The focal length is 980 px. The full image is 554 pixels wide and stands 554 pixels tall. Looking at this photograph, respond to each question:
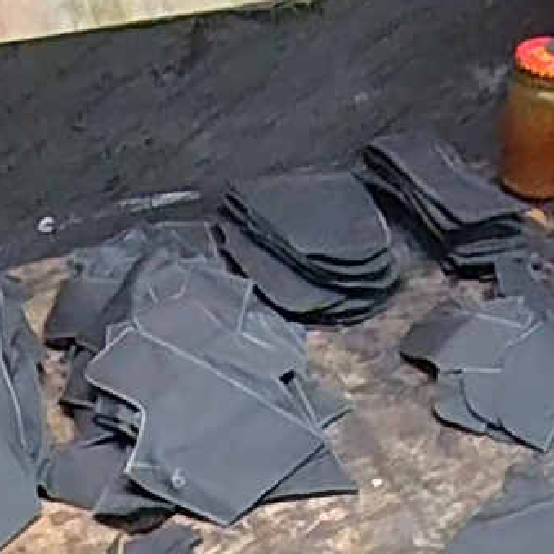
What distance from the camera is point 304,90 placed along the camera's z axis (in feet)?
2.609

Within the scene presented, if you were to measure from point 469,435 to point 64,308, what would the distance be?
276 mm

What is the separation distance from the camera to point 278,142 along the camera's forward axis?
803mm

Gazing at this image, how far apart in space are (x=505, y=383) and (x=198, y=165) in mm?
337

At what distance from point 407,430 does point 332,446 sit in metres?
0.046

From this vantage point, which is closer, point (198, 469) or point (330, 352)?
point (198, 469)

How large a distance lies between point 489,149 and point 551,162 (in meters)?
0.071

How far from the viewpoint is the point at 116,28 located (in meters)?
0.732

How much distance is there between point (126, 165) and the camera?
790 mm

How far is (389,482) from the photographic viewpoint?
0.542m

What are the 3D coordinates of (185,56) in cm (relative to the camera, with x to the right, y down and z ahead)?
(-6.9, -16.5, 74.5)

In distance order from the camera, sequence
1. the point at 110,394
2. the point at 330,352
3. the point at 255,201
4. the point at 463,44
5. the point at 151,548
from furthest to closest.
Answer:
the point at 463,44 > the point at 255,201 > the point at 330,352 > the point at 110,394 > the point at 151,548

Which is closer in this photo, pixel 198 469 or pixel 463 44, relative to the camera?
pixel 198 469

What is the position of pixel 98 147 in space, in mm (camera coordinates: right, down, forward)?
(-141, -102, 774)

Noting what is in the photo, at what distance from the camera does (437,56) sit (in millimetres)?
820

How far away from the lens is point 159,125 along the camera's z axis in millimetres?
777

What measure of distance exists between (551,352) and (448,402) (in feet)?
0.236

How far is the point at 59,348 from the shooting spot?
2.123 ft

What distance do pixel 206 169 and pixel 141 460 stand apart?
1.108 ft

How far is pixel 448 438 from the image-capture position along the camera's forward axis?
572 mm

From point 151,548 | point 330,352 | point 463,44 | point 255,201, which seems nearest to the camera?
point 151,548

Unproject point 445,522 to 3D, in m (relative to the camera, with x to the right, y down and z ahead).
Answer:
(0.089, 0.130, 0.518)
